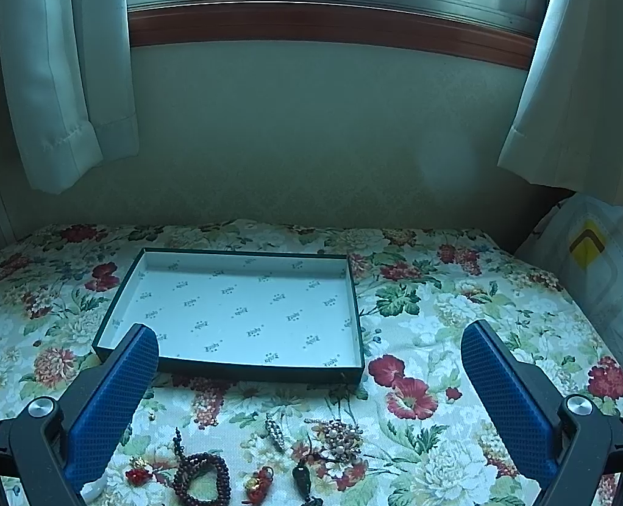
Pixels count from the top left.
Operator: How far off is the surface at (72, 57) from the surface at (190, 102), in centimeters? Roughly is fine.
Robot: 25 cm
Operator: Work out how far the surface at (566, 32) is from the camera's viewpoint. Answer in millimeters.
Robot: 416 mm
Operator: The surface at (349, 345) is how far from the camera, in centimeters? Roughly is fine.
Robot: 48 cm
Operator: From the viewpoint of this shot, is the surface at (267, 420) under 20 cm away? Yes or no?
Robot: No
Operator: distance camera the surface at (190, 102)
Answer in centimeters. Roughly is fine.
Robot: 63 cm
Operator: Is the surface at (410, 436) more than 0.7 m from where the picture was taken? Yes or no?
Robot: No
